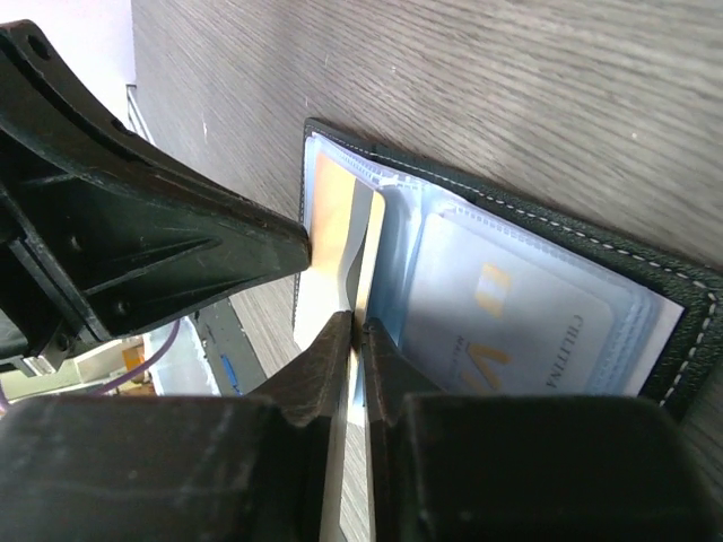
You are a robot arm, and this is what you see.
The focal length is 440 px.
Prompt: depth of the pale card at (508, 328)
[a] 7 in
[b] 3 in
[c] 11 in
[d] 4 in
Response: d

Prompt: From where this photo was taken, how far away is the point at (571, 227)?
[a] 2 in
[b] 4 in
[c] 17 in
[d] 8 in
Response: b

Prompt: Along the viewing direction, how far away is the yellow card at (337, 220)?
[a] 12 in
[b] 6 in
Response: b

Prompt: Please tell me the depth of the holder at (691, 328) as seen from the camera.
[a] 10 in
[b] 5 in
[c] 3 in
Response: c

Prompt: Need to know the nearer one: the point at (452, 410) or the point at (651, 174).
[a] the point at (452, 410)
[b] the point at (651, 174)
Response: a

